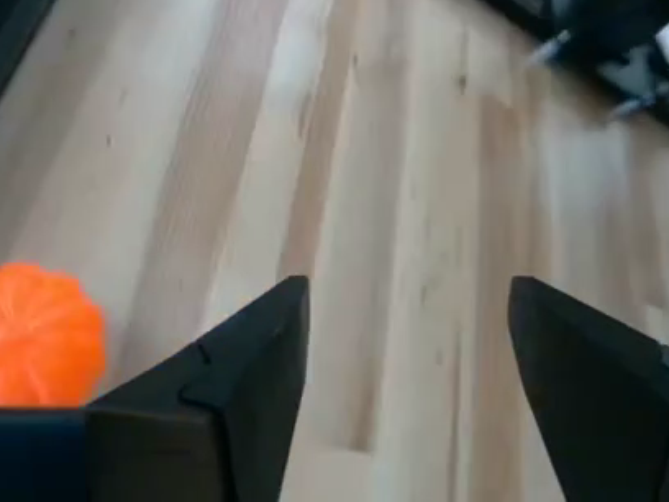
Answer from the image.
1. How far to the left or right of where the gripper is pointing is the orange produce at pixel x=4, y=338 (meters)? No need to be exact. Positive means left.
0.11
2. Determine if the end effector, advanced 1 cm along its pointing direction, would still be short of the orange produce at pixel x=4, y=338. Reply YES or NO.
YES.
